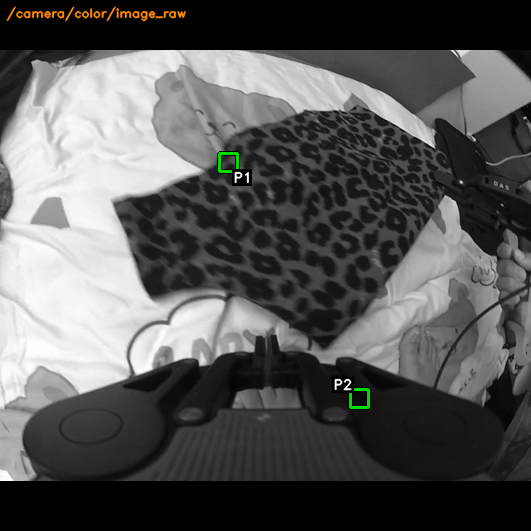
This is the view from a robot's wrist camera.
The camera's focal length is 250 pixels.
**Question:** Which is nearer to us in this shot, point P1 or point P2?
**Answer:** Point P2.

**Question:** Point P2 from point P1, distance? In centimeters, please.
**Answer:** 19.3 cm.

